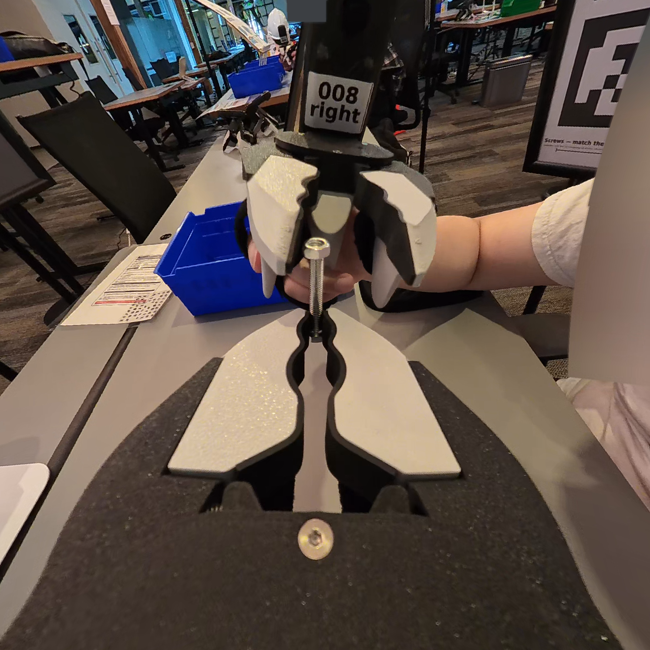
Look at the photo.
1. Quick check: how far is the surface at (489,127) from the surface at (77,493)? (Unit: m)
roughly 3.931 meters
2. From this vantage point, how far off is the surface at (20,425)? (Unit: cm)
Roughly 39.6 centimeters from the viewpoint.
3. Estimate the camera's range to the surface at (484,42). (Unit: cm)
Somewhere near 451.0 centimeters.
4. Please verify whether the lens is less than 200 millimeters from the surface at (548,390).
No.
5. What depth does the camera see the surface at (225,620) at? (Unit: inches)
Roughly 1.6 inches.
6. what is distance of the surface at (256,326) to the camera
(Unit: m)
Estimated at 0.469 meters.
